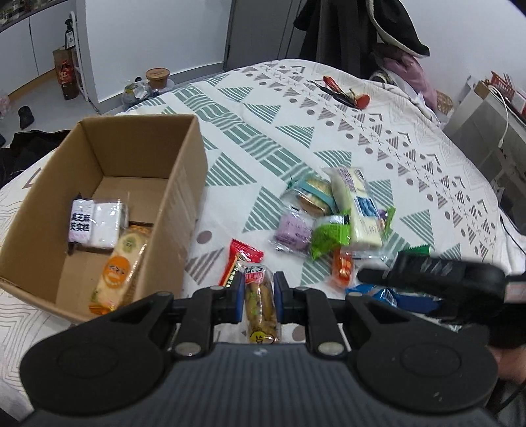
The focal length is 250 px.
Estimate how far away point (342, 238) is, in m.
0.23
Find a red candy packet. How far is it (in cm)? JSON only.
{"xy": [240, 251], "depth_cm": 23.9}
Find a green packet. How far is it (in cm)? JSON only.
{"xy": [331, 232], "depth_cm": 23.4}
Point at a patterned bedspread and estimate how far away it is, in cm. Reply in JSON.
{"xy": [269, 128], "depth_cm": 39.5}
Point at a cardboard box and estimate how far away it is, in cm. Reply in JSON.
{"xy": [152, 159], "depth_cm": 26.3}
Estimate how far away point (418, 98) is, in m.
0.61
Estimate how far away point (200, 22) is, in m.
1.10
